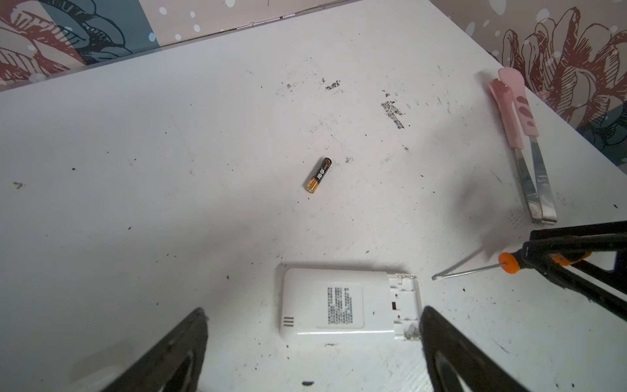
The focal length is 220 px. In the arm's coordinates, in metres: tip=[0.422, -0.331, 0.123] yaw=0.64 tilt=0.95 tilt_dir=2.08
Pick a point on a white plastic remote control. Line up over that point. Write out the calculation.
White plastic remote control: pixel (335, 305)
Where the gripper would land: (290, 315)
Gap right in the image ≈ 0.038 m
Gap up in the image ≈ 0.006 m
Image right, in the arm's axes = (cos(yaw), sin(yaw)) = (cos(0.64), sin(0.64)) = (0.802, 0.597)
Image up, in the arm's axes = (-sin(yaw), cos(yaw)) = (-0.597, 0.802)
Move = gap right · image right + gap up · image up = 0.038 · (0.802, 0.597) + 0.006 · (-0.597, 0.802) = (0.027, 0.027) m
Goal = tip + move = (0.422, -0.331) + (0.027, 0.027) = (0.449, -0.304) m
Distance to move = √(0.027² + 0.027²) = 0.038 m
Lined up already (within 0.02 m)? 0.038 ≥ 0.02, so no
